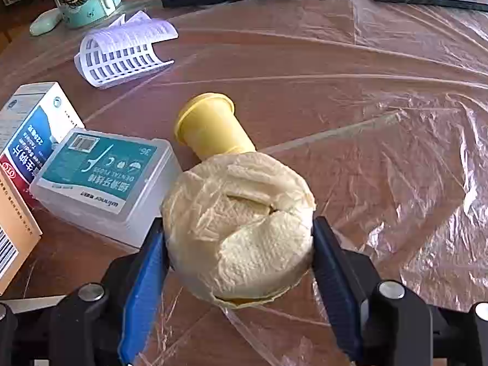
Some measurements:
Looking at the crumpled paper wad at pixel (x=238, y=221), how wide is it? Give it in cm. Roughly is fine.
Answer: 5 centimetres
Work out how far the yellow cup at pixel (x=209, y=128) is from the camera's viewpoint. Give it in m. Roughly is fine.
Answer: 0.17 metres
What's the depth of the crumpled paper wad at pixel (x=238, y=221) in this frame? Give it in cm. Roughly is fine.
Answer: 10 centimetres
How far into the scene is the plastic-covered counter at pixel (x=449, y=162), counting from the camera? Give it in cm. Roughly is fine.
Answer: 16 centimetres
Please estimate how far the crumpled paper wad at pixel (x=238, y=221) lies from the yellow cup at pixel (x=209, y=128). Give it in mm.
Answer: 77 millimetres
